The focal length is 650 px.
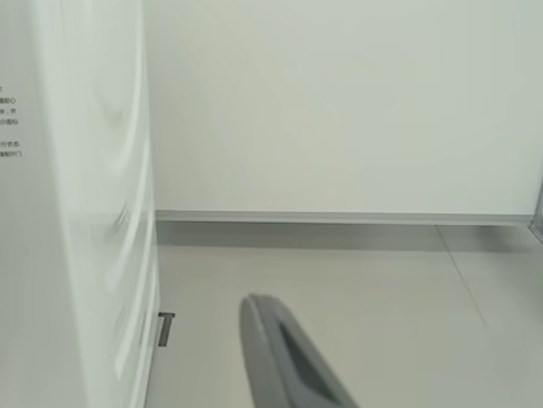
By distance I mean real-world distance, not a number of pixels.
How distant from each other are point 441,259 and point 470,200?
0.11 metres

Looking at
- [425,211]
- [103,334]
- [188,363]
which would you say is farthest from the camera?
[425,211]

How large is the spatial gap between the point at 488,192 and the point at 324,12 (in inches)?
15.03

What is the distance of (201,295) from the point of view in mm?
1041

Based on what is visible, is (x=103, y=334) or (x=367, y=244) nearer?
(x=103, y=334)

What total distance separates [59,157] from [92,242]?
8.5 centimetres

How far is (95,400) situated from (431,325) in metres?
0.63

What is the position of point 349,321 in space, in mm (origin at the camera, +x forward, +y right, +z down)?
(999, 109, 170)

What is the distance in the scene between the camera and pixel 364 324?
996mm

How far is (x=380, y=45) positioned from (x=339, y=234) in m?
0.36

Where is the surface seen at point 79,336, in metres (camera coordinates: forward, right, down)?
(0.444, -0.133, 0.091)

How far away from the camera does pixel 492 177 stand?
1112 millimetres

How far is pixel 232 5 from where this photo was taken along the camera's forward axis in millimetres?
960

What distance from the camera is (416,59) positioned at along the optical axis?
1.02 m

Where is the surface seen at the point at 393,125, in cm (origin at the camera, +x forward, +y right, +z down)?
(105.9, 16.6, -11.0)

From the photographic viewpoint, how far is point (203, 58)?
988 millimetres

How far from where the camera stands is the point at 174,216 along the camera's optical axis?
110.3 cm

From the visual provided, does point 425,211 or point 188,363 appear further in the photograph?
point 425,211

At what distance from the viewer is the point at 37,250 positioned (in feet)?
1.35

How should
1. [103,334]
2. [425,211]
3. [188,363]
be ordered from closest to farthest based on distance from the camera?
[103,334], [188,363], [425,211]

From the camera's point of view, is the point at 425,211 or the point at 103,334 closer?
the point at 103,334

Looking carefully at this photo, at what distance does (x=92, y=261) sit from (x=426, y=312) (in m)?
0.68

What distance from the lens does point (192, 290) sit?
3.435 feet
